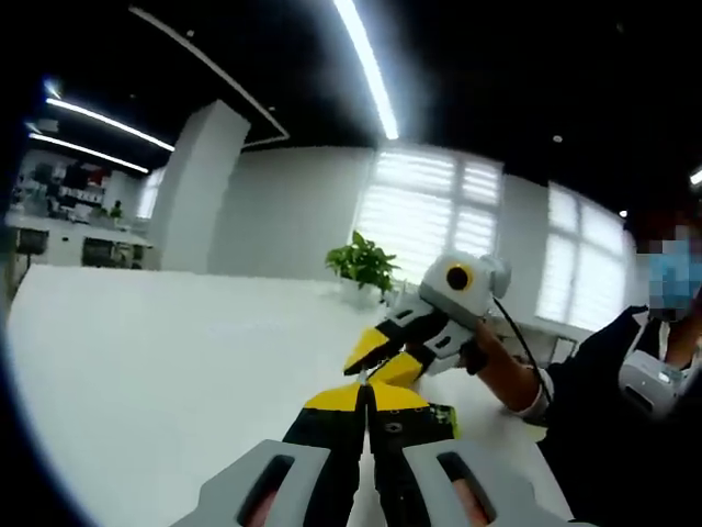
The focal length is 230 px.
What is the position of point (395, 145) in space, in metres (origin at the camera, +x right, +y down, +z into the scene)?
(0.430, -1.699, 2.621)

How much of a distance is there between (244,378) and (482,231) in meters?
2.67

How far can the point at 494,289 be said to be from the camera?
0.696ft

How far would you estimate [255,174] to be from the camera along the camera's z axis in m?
3.10

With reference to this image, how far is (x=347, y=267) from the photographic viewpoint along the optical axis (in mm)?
1145

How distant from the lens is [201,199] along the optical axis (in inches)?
81.38

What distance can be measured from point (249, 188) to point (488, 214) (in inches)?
132.11

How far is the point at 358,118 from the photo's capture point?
231.3cm

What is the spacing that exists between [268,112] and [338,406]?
315.6 cm

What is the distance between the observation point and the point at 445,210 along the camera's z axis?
246.5 cm

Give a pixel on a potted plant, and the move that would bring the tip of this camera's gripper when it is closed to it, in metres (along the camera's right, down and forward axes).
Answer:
(359, 264), offset (-0.010, -0.116, 0.987)

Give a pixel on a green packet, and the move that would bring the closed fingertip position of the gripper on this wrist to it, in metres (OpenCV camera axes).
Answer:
(444,415), offset (0.126, 0.155, 0.163)

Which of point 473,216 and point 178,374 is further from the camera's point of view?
point 473,216

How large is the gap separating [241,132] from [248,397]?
3182mm

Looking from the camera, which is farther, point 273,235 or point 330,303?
point 273,235

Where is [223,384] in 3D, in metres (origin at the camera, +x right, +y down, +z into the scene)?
(-0.179, 0.138, 0.238)

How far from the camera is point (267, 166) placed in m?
3.05

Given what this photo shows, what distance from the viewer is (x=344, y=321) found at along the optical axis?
786mm

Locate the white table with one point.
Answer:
(143, 350)

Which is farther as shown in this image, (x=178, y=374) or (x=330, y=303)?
(x=330, y=303)
